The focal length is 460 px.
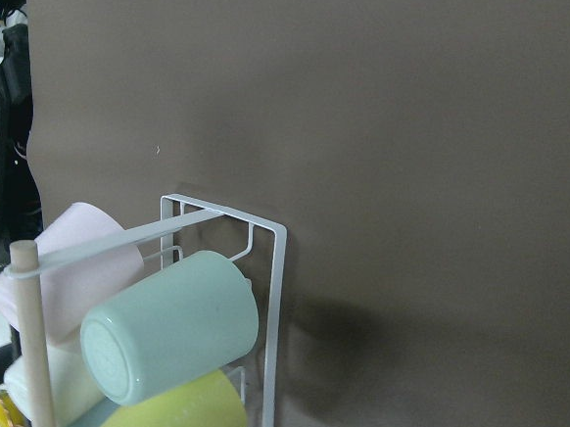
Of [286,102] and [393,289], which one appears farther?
[286,102]

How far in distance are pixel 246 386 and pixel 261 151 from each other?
0.707ft

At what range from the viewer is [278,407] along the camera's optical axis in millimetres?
400

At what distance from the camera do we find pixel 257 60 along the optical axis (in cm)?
34.7

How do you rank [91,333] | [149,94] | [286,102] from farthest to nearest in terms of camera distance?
1. [149,94]
2. [286,102]
3. [91,333]

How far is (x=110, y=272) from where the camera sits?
32.1 cm

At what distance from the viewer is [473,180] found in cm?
27.4

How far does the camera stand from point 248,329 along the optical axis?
10.95 inches

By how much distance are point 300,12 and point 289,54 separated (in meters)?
0.029

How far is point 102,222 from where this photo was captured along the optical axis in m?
0.326

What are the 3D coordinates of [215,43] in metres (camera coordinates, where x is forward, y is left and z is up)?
(0.366, 0.055, 0.136)

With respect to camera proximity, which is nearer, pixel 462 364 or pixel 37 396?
pixel 37 396

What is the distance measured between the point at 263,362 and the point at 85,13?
37.7 cm

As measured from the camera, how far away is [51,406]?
282mm

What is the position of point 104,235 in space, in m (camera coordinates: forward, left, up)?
(0.320, 0.127, -0.016)

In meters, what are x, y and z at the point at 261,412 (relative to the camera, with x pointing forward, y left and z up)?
(0.409, 0.021, -0.180)

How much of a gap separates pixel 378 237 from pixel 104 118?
309 millimetres

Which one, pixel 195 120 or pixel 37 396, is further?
pixel 195 120

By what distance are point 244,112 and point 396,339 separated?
20.7 cm

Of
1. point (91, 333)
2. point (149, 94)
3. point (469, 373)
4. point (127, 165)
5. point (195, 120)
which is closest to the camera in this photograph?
point (91, 333)

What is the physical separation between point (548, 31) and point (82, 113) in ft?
1.401

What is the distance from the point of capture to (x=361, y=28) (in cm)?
29.7

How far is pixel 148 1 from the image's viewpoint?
1.311ft
